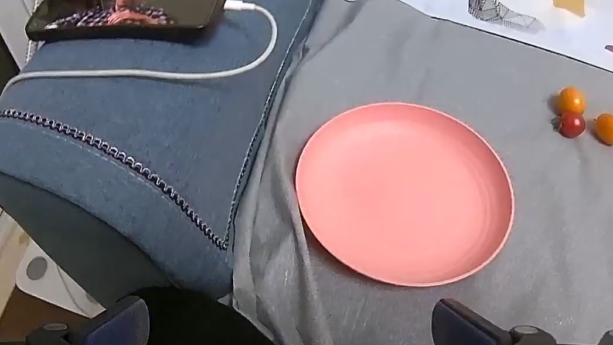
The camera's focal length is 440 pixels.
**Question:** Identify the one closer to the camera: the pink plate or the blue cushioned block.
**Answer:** the blue cushioned block

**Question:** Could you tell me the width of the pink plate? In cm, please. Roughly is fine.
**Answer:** roughly 20 cm

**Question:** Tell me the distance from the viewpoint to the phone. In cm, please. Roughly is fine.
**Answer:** roughly 30 cm

